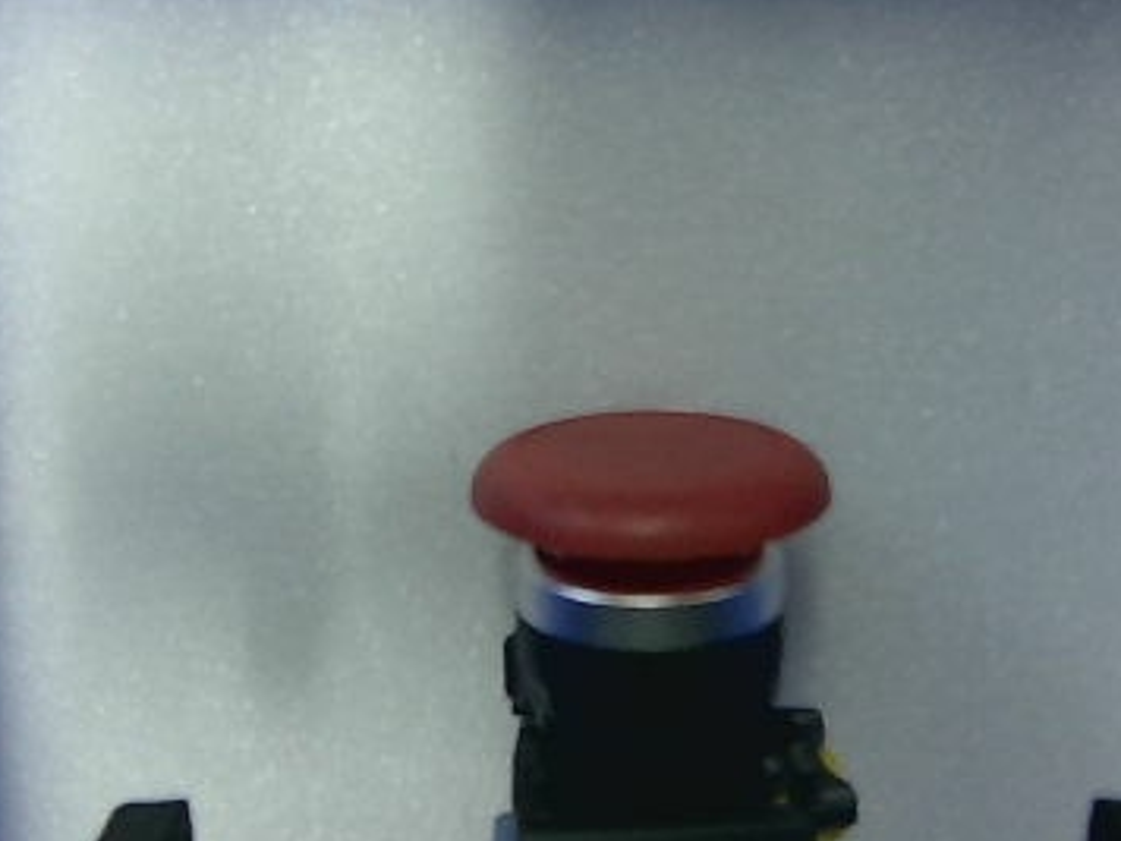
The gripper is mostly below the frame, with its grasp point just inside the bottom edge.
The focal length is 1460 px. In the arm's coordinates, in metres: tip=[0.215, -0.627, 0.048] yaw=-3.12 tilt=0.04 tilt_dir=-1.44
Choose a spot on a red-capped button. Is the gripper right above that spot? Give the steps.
Red-capped button: at (656, 710)
Going straight down, the gripper lands at: (653, 828)
Gap right in the picture ≈ 0.000 m
Gap up in the picture ≈ 0.016 m
Picture right, in the arm's axes = (cos(yaw), sin(yaw)) = (cos(-3.12), sin(-3.12)) = (-1.000, -0.022)
Picture up, in the arm's axes = (-sin(yaw), cos(yaw)) = (0.022, -1.000)
Move = gap right × picture right + gap up × picture up = 0.000 × (-1.000, -0.022) + 0.016 × (0.022, -1.000) = (0.000, -0.016) m
Goal = tip + move = (0.215, -0.627) + (0.000, -0.016) = (0.215, -0.643) m
Length of the move = √(0.000² + (-0.016)²) = 0.016 m
Lined up (within 0.02 m)? 0.016 < 0.02, so yes
